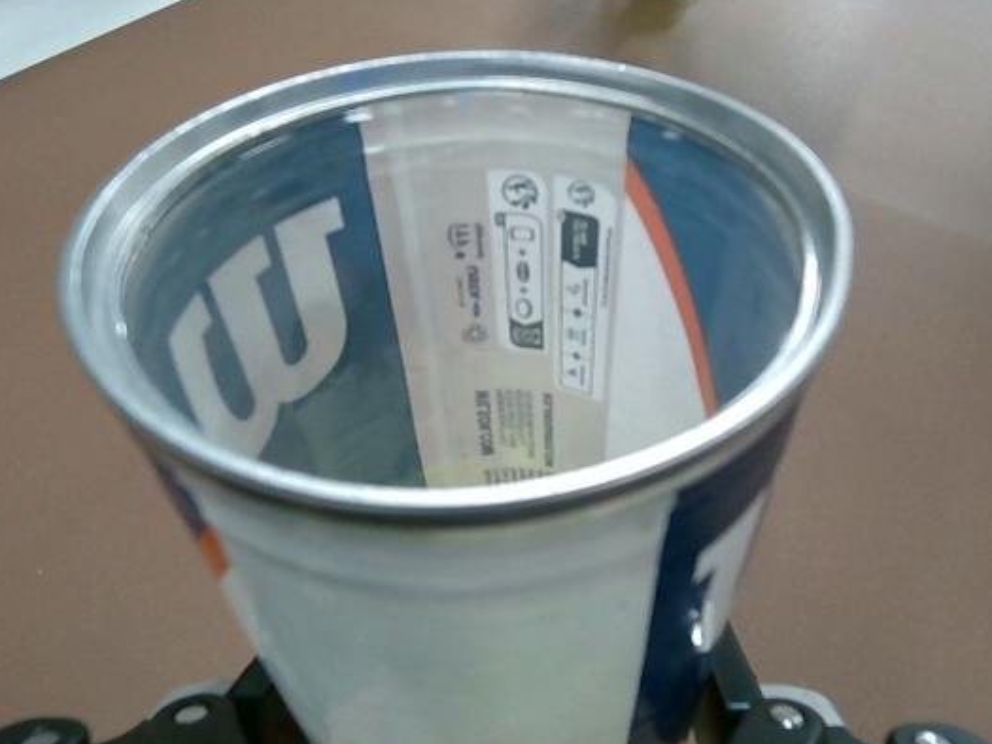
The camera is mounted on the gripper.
1. What's the left-right and up-down distance between where the gripper is pointing and the can at (496,469), in centimeters? Format: JSON Positive means left and down.
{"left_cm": 0.5, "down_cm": -3.8}
2. Report the distance the can at (496,469) lies ahead of the fingertips along the gripper's heading. Measure in centimeters. Format: JSON
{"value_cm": 2.3}
